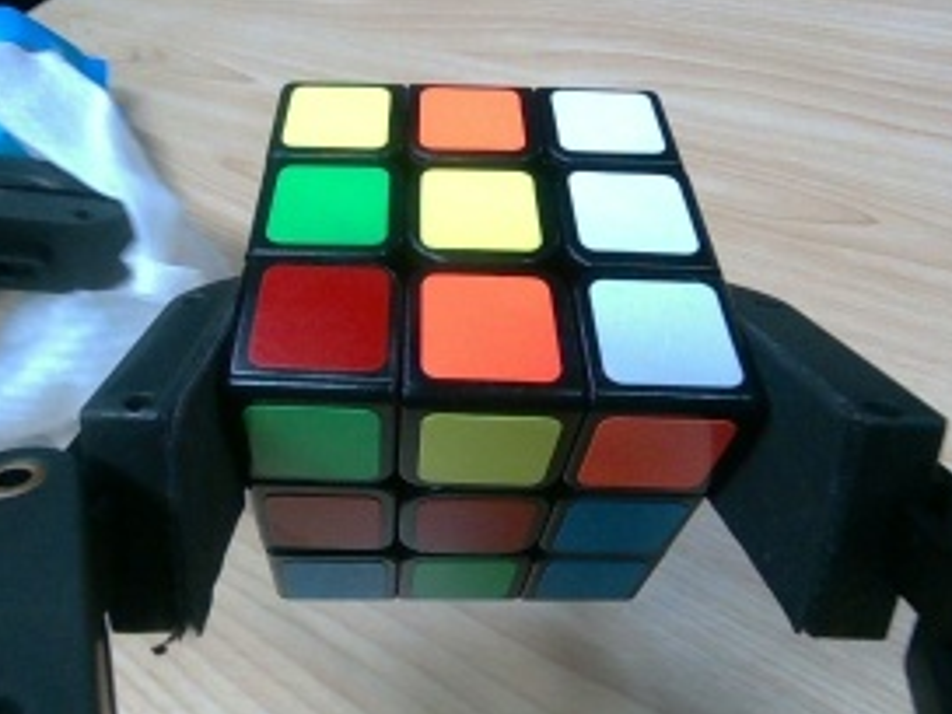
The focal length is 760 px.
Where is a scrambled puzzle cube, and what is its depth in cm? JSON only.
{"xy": [477, 316], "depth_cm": 7.8}
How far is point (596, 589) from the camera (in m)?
0.106
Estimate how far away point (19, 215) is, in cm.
16.0
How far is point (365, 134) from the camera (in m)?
0.092
